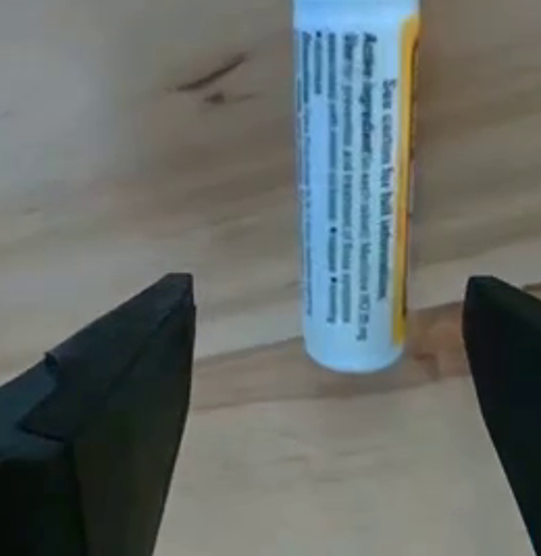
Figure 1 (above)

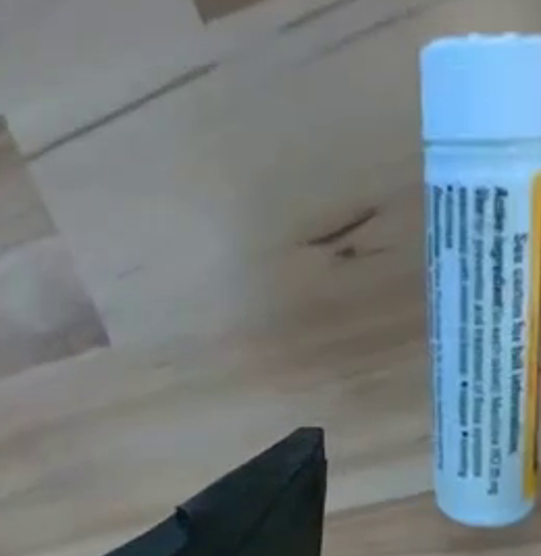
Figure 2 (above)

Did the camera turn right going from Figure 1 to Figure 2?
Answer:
no
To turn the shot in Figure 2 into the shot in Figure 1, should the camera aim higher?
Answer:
no
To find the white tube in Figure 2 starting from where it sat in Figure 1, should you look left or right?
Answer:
right
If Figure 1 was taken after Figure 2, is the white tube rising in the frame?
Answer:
yes
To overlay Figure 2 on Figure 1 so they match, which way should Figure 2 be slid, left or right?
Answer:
left
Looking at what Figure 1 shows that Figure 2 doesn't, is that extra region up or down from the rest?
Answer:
down
